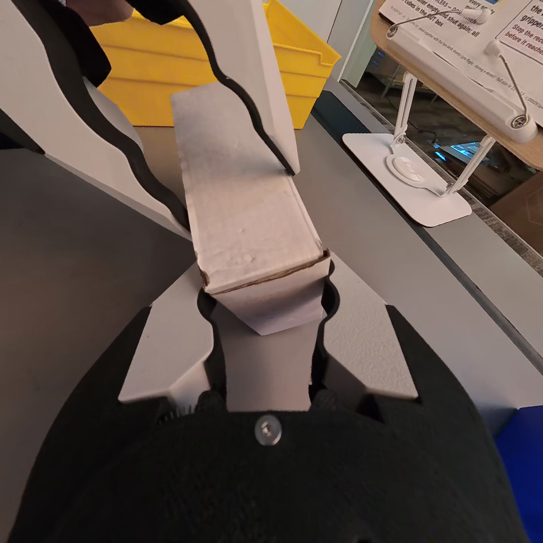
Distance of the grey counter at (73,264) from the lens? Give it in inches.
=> ~7.0 inches
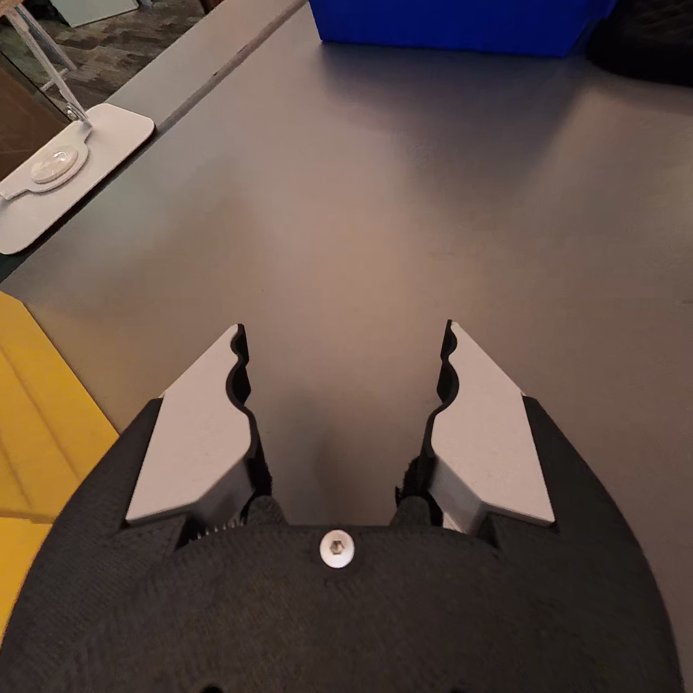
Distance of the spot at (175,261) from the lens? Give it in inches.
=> ~10.1 inches
